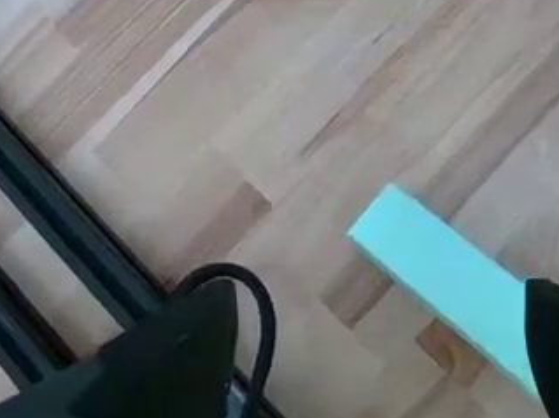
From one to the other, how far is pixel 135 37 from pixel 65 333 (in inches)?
5.88

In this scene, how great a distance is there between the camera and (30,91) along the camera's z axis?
302 millimetres

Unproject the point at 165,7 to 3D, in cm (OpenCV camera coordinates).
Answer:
(-5.6, -10.0, 28.8)

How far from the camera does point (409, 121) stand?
25.3 centimetres

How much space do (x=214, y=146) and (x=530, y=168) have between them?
14.5cm

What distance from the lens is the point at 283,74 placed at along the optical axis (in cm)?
27.0

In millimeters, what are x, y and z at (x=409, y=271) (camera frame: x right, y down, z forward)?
(48, 23, 207)

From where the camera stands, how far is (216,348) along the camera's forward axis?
93mm

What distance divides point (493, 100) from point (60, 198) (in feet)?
0.668

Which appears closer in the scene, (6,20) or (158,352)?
(158,352)

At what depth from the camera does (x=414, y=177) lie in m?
0.250

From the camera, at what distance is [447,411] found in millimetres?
236

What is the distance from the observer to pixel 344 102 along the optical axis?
0.261 meters

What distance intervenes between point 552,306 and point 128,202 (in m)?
0.227

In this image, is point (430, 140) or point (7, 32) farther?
point (7, 32)

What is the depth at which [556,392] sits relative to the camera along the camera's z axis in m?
0.089

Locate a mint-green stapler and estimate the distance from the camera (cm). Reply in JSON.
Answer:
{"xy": [442, 270], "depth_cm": 20.2}

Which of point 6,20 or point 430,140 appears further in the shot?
point 6,20
